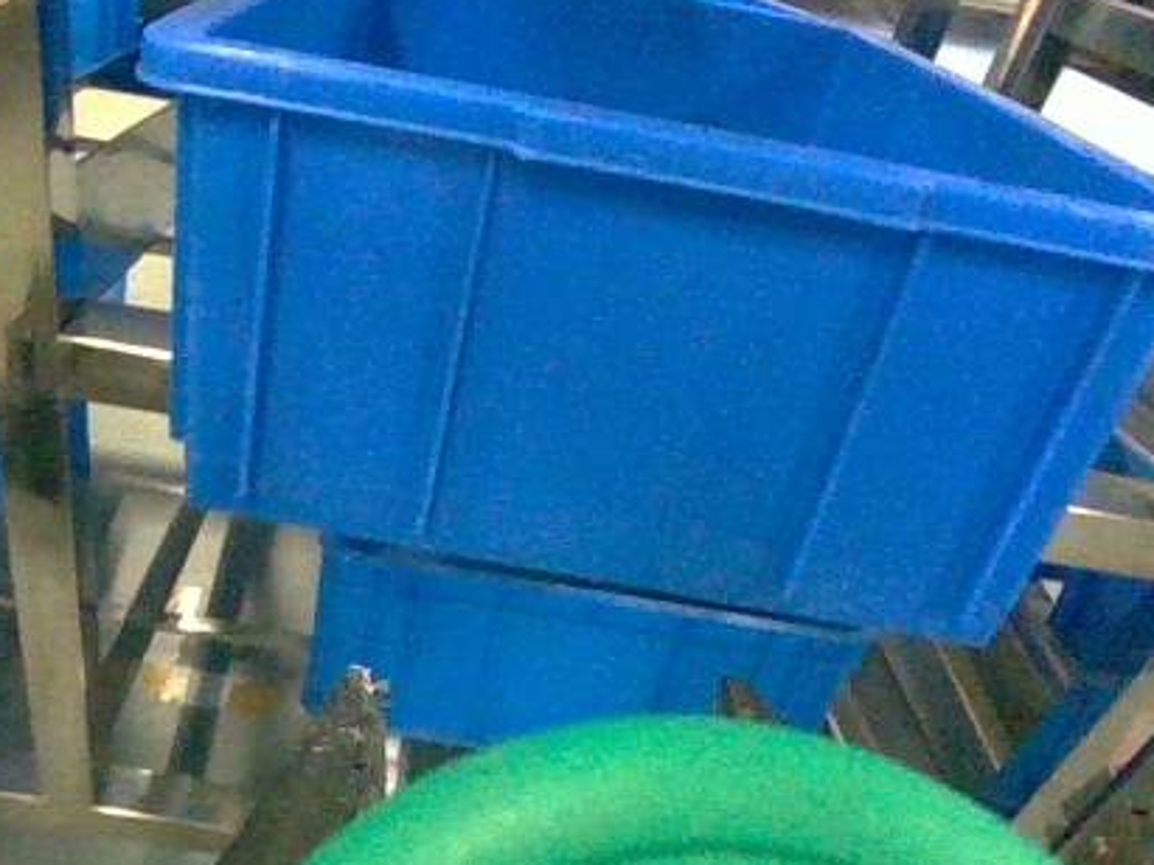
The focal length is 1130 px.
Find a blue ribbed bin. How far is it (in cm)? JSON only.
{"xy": [669, 332], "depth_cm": 37.3}
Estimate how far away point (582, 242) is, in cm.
35.7
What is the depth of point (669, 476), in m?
0.403
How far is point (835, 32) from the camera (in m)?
0.738
